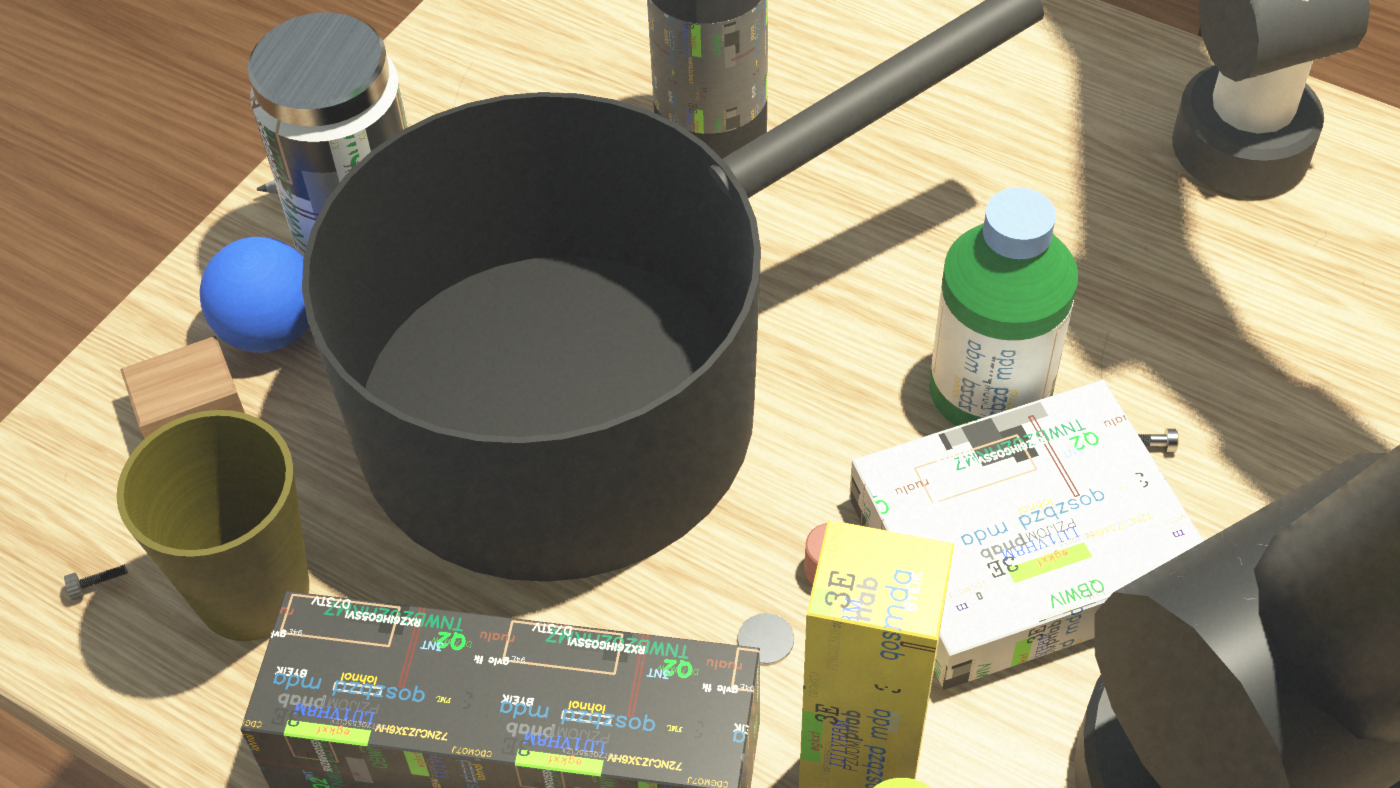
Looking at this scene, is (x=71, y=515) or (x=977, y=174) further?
(x=977, y=174)

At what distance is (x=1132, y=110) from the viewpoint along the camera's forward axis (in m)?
1.00

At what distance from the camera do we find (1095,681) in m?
0.80

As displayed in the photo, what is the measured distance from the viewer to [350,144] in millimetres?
852

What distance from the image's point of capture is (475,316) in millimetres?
924

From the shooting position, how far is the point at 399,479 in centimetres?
80.2

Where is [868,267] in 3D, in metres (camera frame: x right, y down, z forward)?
(0.086, -0.065, 0.942)

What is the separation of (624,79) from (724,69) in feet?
0.42

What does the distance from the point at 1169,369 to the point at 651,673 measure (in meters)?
0.33

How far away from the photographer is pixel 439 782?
0.73m

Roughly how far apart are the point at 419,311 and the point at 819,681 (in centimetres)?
35.7

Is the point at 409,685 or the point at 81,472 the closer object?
the point at 409,685

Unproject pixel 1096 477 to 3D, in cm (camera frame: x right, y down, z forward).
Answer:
(17.8, 3.7, 82.3)

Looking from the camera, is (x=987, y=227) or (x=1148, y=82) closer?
(x=987, y=227)

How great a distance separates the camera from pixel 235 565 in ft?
2.48

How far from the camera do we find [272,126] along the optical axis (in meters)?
0.85

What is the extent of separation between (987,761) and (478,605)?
235 millimetres

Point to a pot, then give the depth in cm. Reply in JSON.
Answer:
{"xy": [568, 311], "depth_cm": 92.4}

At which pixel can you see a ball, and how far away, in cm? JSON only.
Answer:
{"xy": [255, 294], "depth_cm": 87.6}
